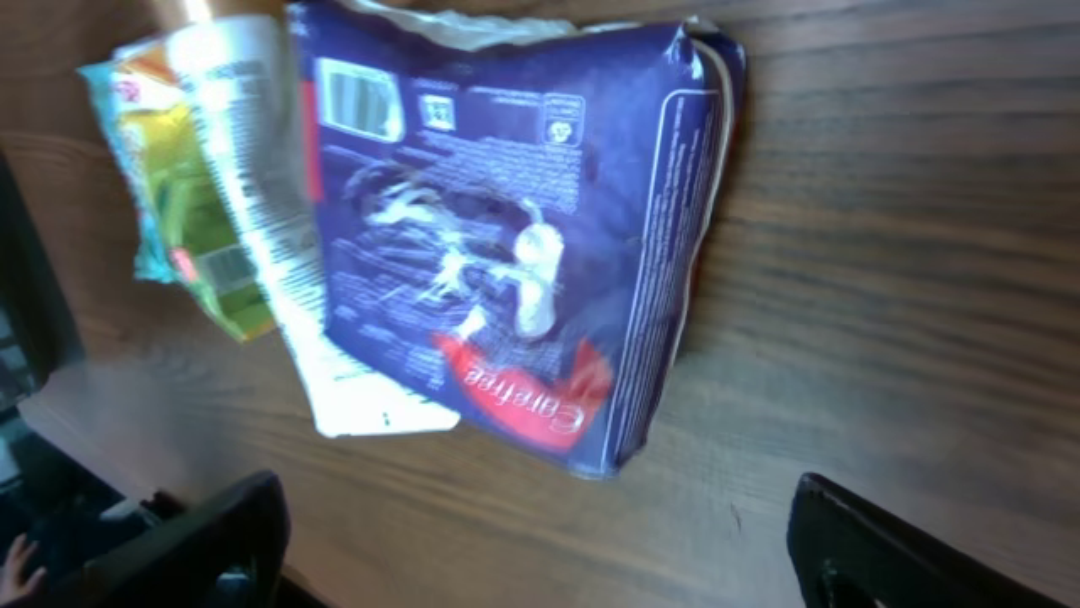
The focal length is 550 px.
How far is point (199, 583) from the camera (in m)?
0.073
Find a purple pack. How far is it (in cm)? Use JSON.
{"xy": [515, 159], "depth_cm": 13.6}
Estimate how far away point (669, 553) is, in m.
0.234
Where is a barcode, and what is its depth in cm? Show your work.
Pixel: (358, 86)
Opposite edges: (352, 132), (366, 68)
Size in pixels = √((366 − 352)² + (132 − 68)²) = 66 px
Real size ≈ 1.9 cm
Distance from the camera = focal length × real size ÷ size in pixels = 550 × 1.9 ÷ 66 = 15.8 cm
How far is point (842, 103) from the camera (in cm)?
14.7
